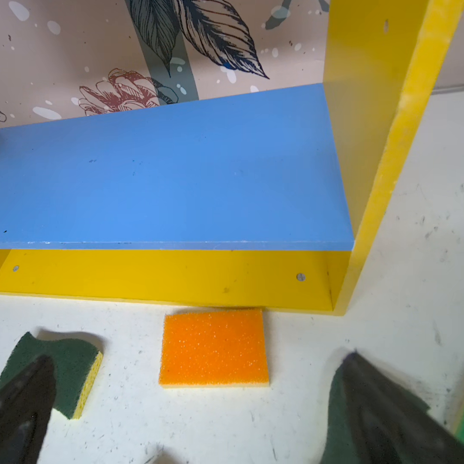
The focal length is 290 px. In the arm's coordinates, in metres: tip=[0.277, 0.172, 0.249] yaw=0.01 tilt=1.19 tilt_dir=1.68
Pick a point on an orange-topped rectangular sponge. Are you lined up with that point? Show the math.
Orange-topped rectangular sponge: pixel (213, 343)
Where the gripper would land, going straight down: (258, 438)
Gap right in the picture ≈ -0.037 m
Gap up in the picture ≈ 0.076 m
Picture right, in the arm's axes = (cos(yaw), sin(yaw)) = (cos(0.01), sin(0.01)) = (1.000, 0.010)
Picture up, in the arm's axes = (-sin(yaw), cos(yaw)) = (-0.010, 1.000)
Move = gap right × picture right + gap up × picture up = -0.037 × (1.000, 0.010) + 0.076 × (-0.010, 1.000) = (-0.038, 0.076) m
New position = tip + move = (0.277, 0.172) + (-0.038, 0.076) = (0.239, 0.248) m
Distance to move = √((-0.038)² + 0.076²) = 0.085 m
Lined up (within 0.02 m)? 0.085 ≥ 0.02, so no
